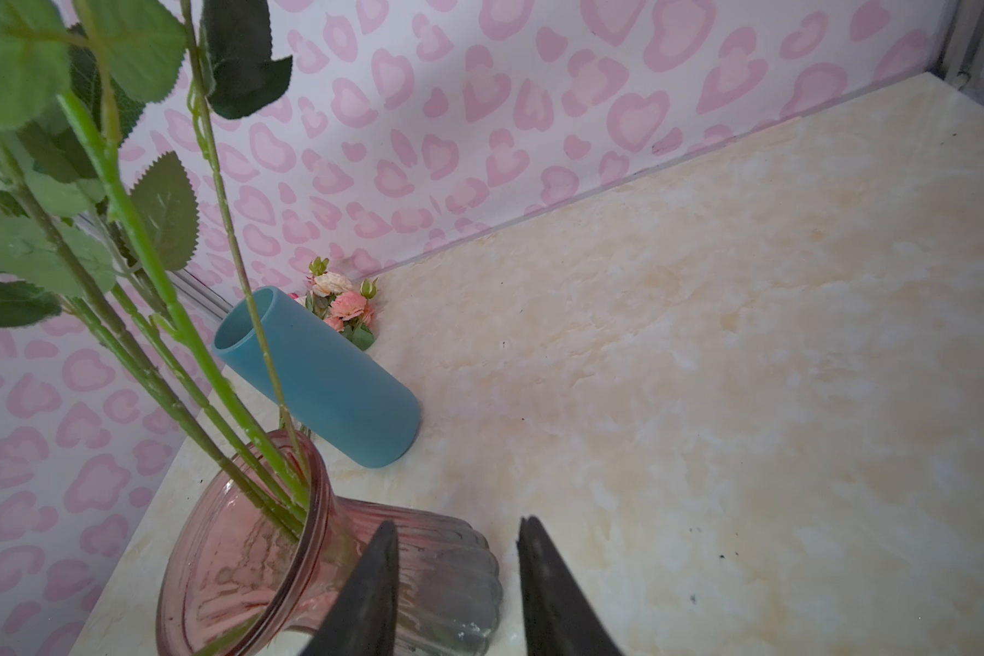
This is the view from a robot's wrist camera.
To grab the blue vase near (x=344, y=394), do I steer left or right? -> left
How much approach distance remains between the fingertips and the blue vase near (x=344, y=394) (inches)? A rough figure will do. -> ~9 inches
Would you say the pink vase near (x=249, y=584) is less than 10 inches from the gripper's fingertips? (yes/no) -> yes
